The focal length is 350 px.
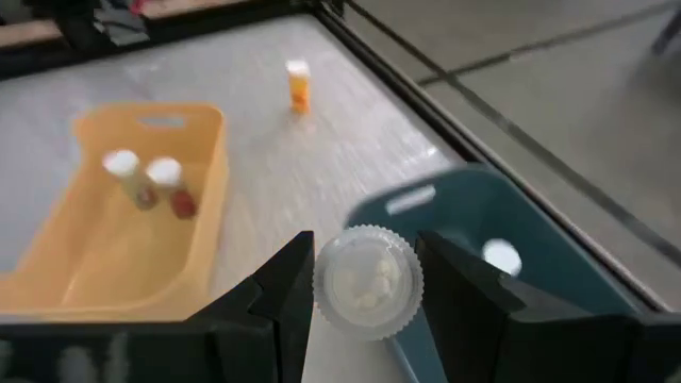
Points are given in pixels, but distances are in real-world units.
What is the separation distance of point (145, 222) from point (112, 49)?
0.35 metres

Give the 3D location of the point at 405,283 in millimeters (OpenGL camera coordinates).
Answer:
(17, -24, -88)

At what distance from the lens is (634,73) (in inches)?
77.35

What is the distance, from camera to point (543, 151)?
157.2 centimetres

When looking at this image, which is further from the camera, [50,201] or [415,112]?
[415,112]

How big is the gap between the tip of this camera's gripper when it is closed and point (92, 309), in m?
0.19

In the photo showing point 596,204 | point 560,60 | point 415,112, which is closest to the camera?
point 415,112

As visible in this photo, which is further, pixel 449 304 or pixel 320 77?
pixel 320 77

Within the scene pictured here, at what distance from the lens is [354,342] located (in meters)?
0.27

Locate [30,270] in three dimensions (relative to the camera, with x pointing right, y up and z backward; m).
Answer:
(-0.231, -0.061, -0.257)

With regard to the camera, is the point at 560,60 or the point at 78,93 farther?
the point at 560,60

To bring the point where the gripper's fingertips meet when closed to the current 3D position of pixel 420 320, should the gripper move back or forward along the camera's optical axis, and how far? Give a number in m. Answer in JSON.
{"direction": "forward", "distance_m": 0.169}

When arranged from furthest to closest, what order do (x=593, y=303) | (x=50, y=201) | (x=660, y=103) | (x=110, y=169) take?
(x=660, y=103) → (x=50, y=201) → (x=110, y=169) → (x=593, y=303)

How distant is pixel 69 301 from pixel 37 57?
1.356 ft

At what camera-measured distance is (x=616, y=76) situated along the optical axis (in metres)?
1.95

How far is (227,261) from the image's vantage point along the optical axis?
313 millimetres

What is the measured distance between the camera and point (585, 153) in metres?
1.57

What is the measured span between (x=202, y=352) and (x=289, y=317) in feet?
0.11

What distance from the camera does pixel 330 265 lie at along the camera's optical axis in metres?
0.09

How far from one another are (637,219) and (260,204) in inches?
62.69

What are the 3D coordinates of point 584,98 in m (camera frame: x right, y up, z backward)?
(1.303, 0.483, -1.824)

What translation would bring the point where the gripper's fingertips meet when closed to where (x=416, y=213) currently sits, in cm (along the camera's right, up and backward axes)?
(5.6, -0.2, -18.8)

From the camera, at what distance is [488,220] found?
1.007 feet

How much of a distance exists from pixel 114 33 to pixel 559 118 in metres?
1.88

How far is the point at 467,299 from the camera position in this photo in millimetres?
72

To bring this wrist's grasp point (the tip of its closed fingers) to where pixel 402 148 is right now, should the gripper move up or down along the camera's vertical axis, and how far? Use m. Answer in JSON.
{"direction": "up", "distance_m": 0.067}

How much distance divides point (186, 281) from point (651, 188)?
1.86 m
